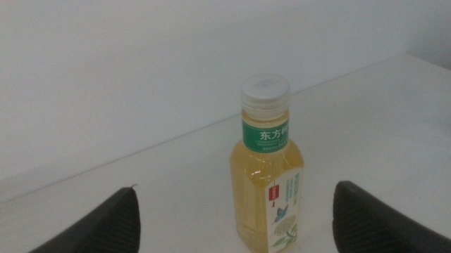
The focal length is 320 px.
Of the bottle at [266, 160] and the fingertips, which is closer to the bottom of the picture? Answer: The fingertips are nearer the bottom of the picture than the bottle at [266, 160].
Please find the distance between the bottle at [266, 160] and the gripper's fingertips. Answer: The straight-line distance between the gripper tips and the bottle at [266, 160] is 16.2 centimeters.
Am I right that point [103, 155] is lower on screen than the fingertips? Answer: No.
